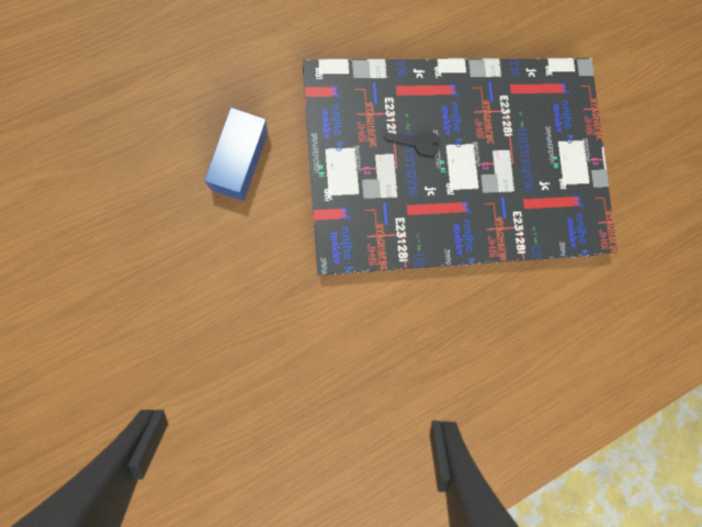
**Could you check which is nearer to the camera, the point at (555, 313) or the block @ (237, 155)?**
the block @ (237, 155)

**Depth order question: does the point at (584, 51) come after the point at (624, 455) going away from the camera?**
nope

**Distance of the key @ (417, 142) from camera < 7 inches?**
nope

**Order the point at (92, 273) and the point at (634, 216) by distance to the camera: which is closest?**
the point at (92, 273)

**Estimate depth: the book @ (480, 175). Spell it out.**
thirteen inches

